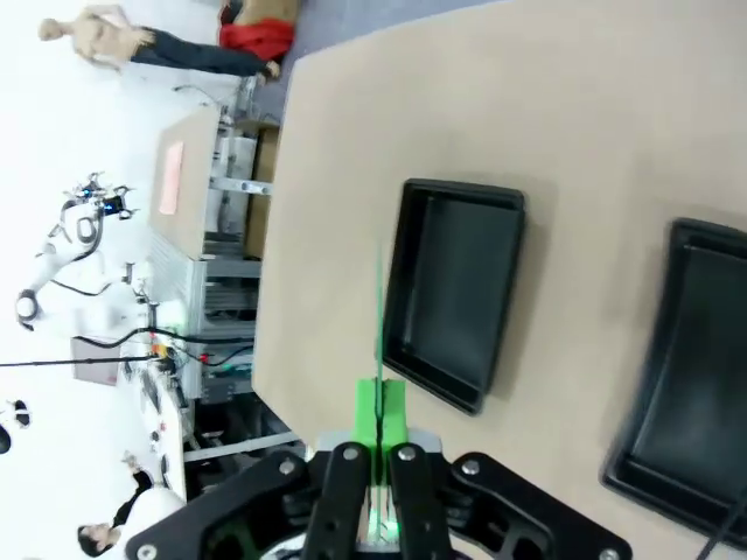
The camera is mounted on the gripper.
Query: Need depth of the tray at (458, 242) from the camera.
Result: I'd estimate 38.5 cm.
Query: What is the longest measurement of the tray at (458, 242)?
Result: Approximately 19.0 cm.
